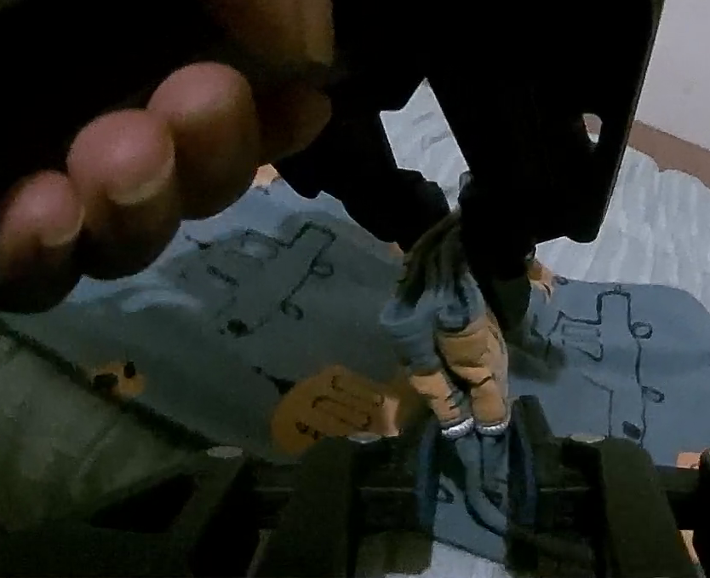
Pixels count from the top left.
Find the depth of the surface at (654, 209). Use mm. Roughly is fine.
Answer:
473
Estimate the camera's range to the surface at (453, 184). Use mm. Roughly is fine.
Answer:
442
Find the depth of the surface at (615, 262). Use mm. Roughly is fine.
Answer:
371
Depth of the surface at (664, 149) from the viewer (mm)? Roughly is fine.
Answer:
1098
